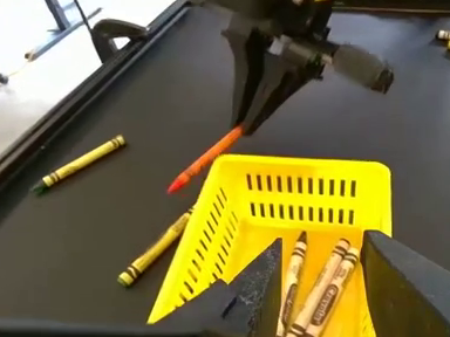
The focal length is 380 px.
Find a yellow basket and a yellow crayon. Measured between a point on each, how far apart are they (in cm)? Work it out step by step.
Yellow basket: pixel (271, 197), depth ≈ 26.5 cm
Yellow crayon: pixel (115, 144), depth ≈ 35.9 cm
Gap in the image plane ≈ 15.7 cm
Depth gap = 35.9 − 26.5 = 9.4 cm
Total distance = √(gap in the image plane² + depth gap²) = √(15.7² + 9.4²) = 18.3 cm
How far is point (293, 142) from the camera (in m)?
0.348
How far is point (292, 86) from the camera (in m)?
0.289
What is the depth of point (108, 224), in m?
0.301
